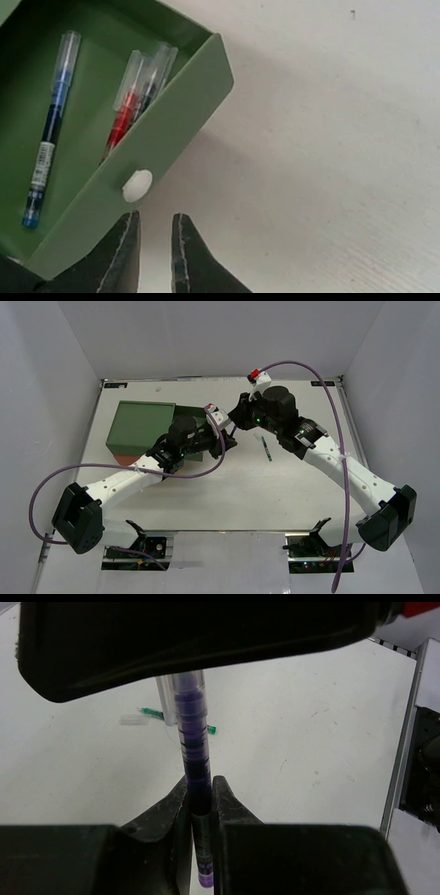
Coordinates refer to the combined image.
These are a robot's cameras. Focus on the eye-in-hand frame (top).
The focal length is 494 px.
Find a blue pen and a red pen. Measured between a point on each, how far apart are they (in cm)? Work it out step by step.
Blue pen: at (48, 129), depth ≈ 33.9 cm
Red pen: at (126, 113), depth ≈ 32.3 cm
Offset in the image plane ≈ 5.6 cm
Depth offset = 33.9 - 32.3 = 1.6 cm
Distance = √(offset in the image plane² + depth offset²) = √(5.6² + 1.6²) = 5.8 cm
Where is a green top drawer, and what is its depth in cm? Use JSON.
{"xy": [154, 145], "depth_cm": 28.1}
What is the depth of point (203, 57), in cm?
26.1
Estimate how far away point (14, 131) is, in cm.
35.4
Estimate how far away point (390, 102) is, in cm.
42.9
